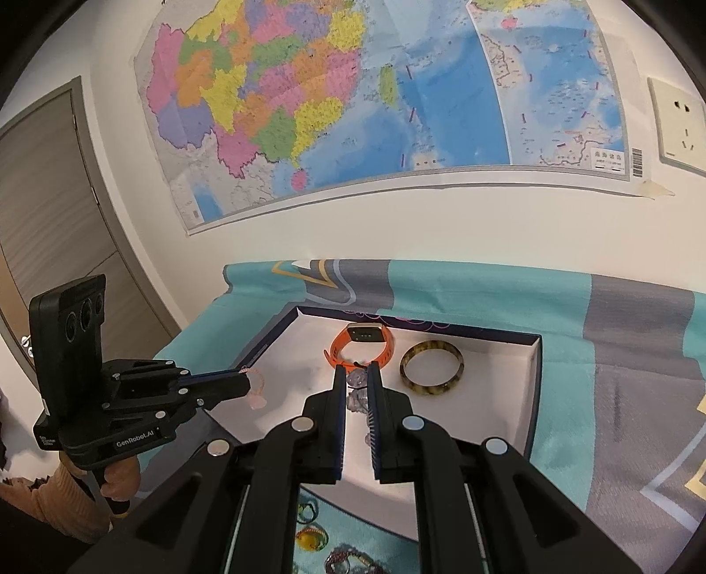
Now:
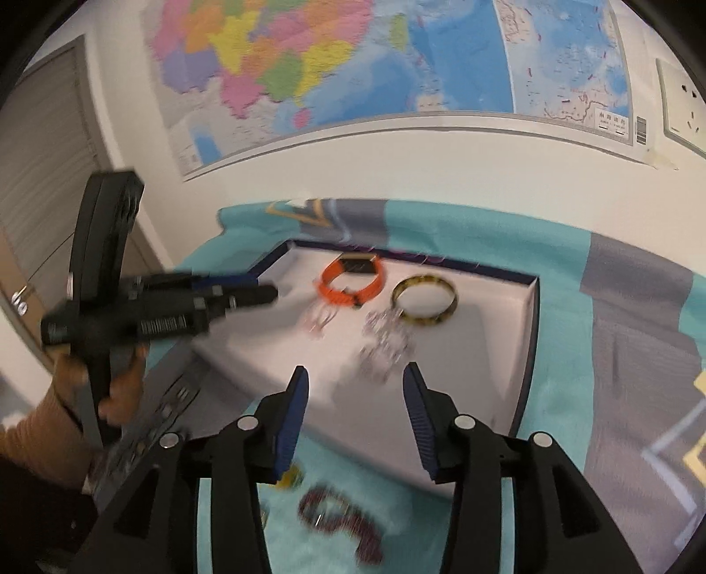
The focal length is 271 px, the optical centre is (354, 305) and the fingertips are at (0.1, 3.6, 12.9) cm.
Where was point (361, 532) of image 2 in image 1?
out of view
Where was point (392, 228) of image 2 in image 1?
[397, 288]
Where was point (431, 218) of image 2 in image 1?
[434, 276]
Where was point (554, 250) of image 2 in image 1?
[556, 298]
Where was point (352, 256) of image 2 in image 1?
[360, 325]
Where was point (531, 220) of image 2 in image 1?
[532, 271]
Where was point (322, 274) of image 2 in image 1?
[331, 345]
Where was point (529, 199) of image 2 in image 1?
[529, 250]
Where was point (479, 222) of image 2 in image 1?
[482, 277]
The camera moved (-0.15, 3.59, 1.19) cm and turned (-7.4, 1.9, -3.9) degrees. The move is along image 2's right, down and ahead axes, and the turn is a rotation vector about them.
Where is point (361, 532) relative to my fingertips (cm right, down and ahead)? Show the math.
Same point in image 1: out of view, so can't triangulate
Depth ~ 11.8 cm
Right of the camera ~ 0.4 cm
Down from the camera ~ 13.3 cm
From the fingertips = (right, down, depth) - fingertips = (0.4, 13.3, 11.8) - (0.1, 3.6, 12.9) = (0.3, 9.7, -1.1) cm
Would the fingertips close on that exact spot? no
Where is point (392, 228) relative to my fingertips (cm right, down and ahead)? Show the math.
Same point in image 1: (397, 288)
Lens distortion: too large to triangulate
Depth ~ 33.8 cm
Right of the camera ~ 5.0 cm
Down from the camera ~ -10.0 cm
From the fingertips = (right, down, depth) - fingertips = (5.0, -10.0, 33.8) - (0.1, 3.6, 12.9) = (4.9, -13.6, 20.9) cm
Would the fingertips close on that exact spot? no
